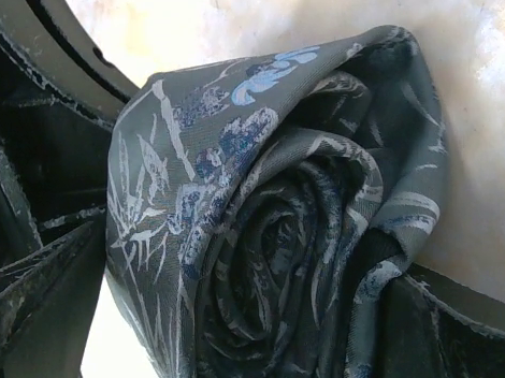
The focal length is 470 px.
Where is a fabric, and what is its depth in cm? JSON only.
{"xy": [276, 159], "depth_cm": 10.5}
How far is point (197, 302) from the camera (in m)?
0.11
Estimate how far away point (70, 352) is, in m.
0.12
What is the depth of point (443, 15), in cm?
12.2
